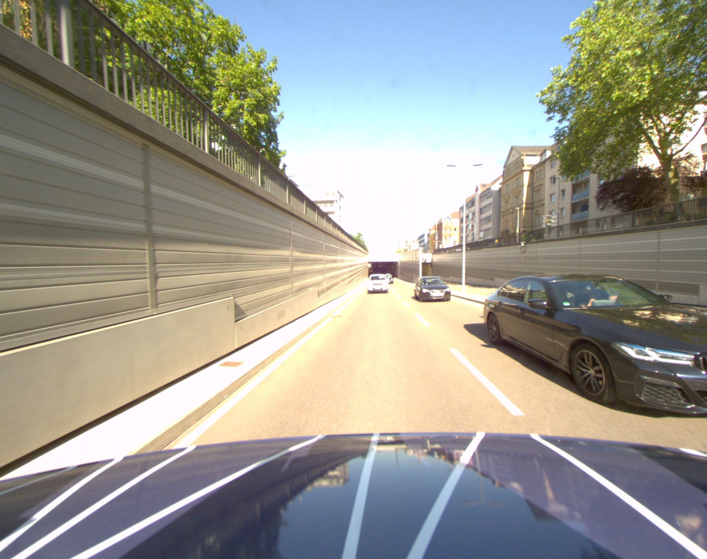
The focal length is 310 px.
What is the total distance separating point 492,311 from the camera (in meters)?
6.38

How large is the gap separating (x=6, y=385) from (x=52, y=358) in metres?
0.42

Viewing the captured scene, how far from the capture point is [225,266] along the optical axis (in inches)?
228

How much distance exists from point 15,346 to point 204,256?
2.69m

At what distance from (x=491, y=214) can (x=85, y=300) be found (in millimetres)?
78461

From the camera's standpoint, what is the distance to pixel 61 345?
293 centimetres

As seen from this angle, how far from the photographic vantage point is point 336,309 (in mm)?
14860

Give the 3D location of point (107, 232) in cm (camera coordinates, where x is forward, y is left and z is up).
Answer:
(342, 254, 48)

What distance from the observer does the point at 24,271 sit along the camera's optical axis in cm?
265

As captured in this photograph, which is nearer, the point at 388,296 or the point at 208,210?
the point at 208,210

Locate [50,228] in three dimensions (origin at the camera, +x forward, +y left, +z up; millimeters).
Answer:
(2859, 2575, 436)

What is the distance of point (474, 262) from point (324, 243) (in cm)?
3454

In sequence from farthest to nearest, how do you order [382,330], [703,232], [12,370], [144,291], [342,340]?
[703,232] → [382,330] → [342,340] → [144,291] → [12,370]

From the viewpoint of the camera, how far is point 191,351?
4685 millimetres

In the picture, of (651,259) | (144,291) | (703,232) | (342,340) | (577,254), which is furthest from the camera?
(577,254)

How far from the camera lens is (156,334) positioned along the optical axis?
3994mm

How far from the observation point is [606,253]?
18.0 meters

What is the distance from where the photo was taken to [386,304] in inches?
708

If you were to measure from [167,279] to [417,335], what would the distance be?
6013 mm

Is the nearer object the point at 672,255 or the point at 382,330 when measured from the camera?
the point at 382,330

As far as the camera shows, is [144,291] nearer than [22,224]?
No

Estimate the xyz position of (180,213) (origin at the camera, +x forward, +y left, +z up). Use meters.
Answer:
(4.53, 2.40, 0.93)

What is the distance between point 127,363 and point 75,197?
175 centimetres
